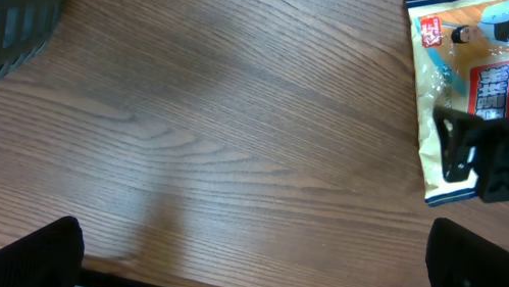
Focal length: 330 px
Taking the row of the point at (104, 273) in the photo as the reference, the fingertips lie above it.
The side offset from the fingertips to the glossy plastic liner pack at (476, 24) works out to 9.4 in to the right.
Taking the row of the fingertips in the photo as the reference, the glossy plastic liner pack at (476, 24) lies above it.
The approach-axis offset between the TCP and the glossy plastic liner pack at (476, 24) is 11.2 in.
